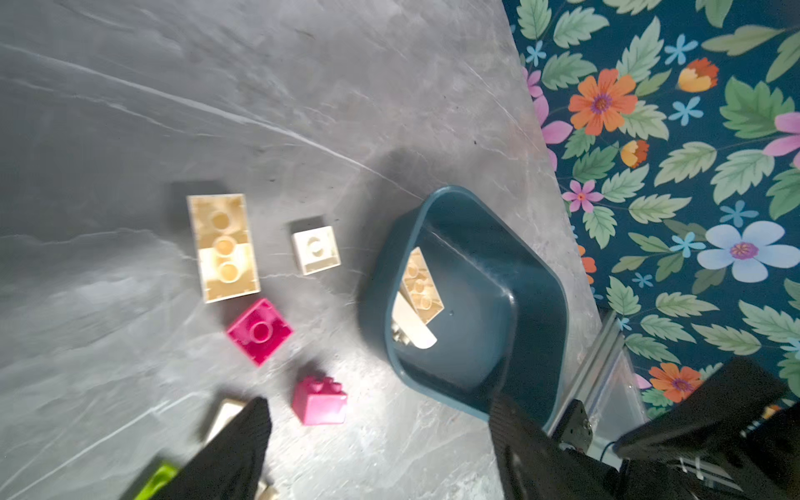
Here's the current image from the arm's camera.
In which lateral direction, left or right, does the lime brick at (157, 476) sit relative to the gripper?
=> left
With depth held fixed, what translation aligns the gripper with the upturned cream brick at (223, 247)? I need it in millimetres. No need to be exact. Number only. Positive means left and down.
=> (+104, -8)
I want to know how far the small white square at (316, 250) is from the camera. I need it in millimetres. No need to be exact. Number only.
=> 225
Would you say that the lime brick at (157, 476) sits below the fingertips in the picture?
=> yes
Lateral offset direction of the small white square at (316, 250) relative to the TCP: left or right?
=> left
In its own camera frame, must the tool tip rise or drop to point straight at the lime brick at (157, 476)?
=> down
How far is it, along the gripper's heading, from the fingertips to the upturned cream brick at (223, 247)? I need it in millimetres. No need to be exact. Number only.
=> 106
